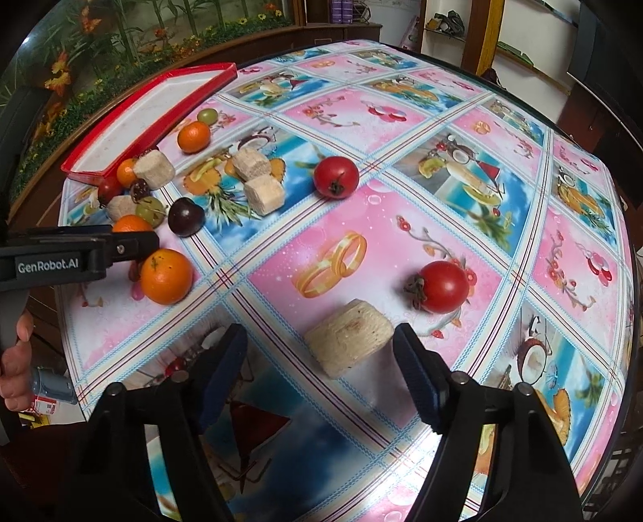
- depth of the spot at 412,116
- 23.4 cm.
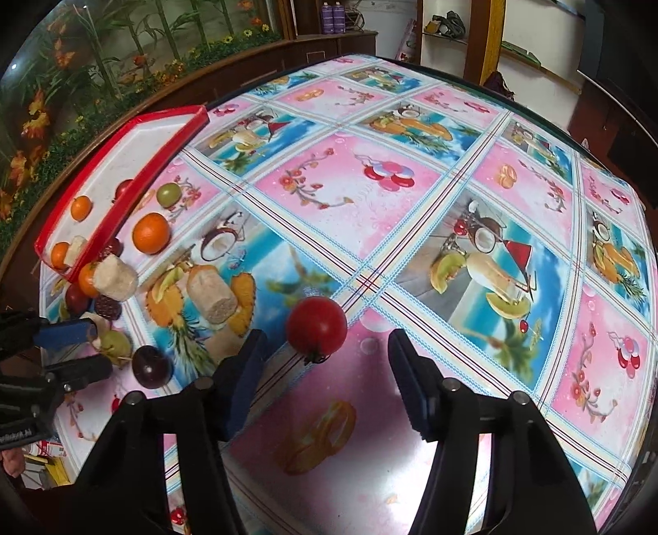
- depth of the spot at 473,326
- 13.4 cm.
